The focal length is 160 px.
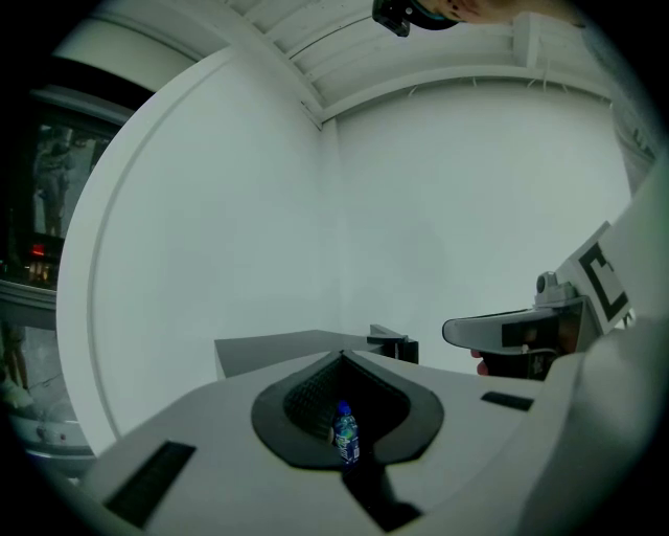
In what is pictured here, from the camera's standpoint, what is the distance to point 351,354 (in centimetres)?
10.1

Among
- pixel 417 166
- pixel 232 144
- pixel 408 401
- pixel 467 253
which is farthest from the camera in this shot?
pixel 417 166

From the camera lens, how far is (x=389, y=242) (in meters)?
0.778

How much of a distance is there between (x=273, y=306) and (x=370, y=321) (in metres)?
0.466

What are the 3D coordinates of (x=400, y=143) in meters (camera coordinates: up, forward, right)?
(0.821, 0.822, 0.417)

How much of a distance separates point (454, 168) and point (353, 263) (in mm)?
798

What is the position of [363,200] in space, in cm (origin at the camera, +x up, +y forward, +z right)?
(40.9, 87.3, 15.6)

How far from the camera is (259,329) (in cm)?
52.2

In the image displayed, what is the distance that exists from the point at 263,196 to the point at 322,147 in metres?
0.829

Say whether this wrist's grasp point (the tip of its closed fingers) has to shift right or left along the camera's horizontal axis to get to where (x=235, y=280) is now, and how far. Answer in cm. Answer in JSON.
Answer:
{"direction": "left", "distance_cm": 34.6}

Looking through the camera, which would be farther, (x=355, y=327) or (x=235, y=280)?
(x=355, y=327)

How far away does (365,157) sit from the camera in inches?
36.03

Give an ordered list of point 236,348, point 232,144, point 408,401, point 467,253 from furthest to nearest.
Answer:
point 467,253 → point 232,144 → point 236,348 → point 408,401

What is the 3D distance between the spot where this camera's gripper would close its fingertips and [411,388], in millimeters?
61

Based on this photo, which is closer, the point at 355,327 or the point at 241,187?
the point at 241,187

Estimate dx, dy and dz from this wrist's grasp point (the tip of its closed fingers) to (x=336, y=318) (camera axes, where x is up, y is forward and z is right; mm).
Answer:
(-201, 693, -11)

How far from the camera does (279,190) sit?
0.689 m

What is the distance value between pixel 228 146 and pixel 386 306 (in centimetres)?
99.5

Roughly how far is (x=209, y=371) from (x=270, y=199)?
685mm

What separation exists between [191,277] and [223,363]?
302 mm

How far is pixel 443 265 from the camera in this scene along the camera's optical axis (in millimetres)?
654

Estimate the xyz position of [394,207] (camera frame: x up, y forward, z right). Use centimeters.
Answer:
(33.7, 79.0, 31.3)

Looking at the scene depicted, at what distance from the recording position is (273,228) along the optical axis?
2.101 feet

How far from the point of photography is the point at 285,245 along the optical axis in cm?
68.9

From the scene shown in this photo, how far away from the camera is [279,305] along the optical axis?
61.8cm

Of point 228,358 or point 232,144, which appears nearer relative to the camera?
point 228,358

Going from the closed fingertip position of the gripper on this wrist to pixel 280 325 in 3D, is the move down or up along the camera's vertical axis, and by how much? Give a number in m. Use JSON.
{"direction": "down", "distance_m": 0.170}
